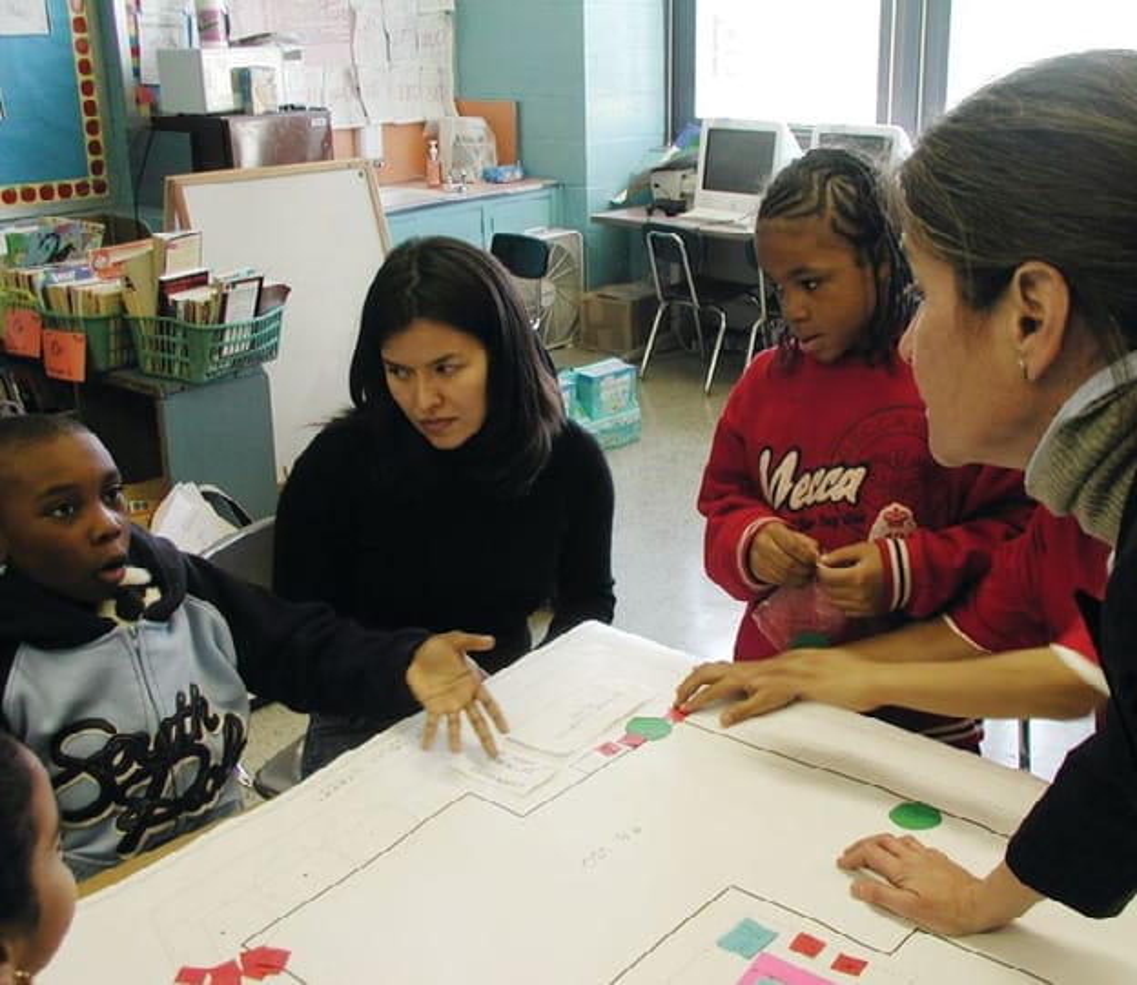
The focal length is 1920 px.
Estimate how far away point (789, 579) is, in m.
3.52
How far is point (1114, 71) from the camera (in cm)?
287.7
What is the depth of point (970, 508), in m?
3.55
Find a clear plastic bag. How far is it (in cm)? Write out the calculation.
Position in the image: (798, 618)
Edge pixels: (751, 616), (848, 619)
Size in pixels = sqrt((848 - 751)^2 + (619 - 616)^2) = 97 px
Actual size ≈ 18.0 cm
Depth = focal length * actual size / size in pixels = 1920 * 18.0 / 97 = 356.3 cm
